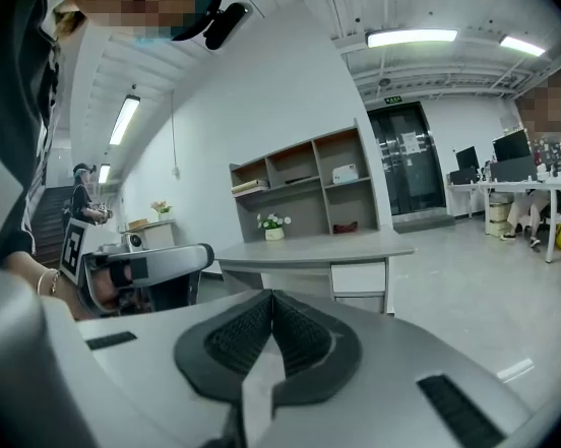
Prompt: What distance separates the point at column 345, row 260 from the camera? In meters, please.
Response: Estimated at 0.514 m.

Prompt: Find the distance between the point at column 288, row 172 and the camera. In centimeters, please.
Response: About 100.1 cm.

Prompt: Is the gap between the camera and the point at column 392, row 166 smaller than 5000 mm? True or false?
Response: True

